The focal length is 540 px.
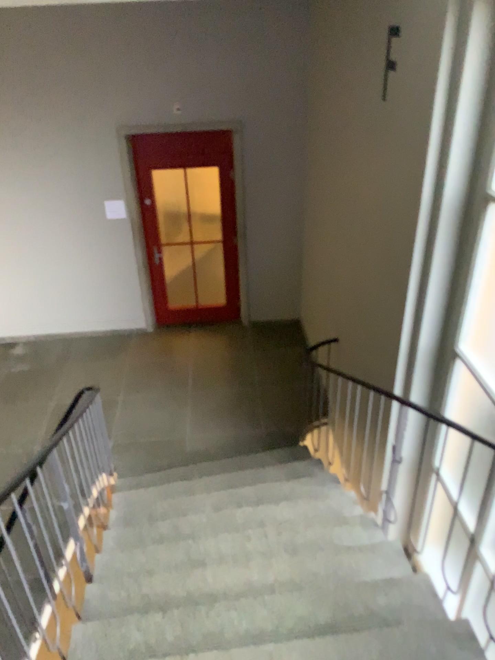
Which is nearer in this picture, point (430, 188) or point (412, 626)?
point (412, 626)

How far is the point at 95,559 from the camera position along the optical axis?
296 cm

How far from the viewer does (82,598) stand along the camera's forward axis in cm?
258

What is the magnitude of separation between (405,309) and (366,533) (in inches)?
49.8

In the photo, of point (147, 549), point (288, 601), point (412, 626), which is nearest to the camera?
point (412, 626)

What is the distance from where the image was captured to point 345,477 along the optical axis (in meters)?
3.95

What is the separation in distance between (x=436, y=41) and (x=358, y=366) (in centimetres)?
234

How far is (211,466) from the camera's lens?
4.36 metres

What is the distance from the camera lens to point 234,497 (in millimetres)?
3652

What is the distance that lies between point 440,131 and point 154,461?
335 cm

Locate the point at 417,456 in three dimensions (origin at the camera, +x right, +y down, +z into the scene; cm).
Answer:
(106, 82, 333)

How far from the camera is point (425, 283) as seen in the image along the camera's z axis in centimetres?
299

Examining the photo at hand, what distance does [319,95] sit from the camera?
4.93m

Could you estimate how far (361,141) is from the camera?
12.3 ft

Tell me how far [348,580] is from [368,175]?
98.1 inches

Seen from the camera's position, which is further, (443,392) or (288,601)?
(443,392)

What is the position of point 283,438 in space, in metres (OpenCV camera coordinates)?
(0.34, 1.04, 4.87)

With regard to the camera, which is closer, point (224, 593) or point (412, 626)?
point (412, 626)

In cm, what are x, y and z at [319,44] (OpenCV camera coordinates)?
(66, -252, 487)

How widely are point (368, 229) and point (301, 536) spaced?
204 centimetres

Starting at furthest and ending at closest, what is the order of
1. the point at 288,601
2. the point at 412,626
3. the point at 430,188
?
the point at 430,188 > the point at 288,601 > the point at 412,626

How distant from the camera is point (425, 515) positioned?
333cm

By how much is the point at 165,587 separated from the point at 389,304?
210cm
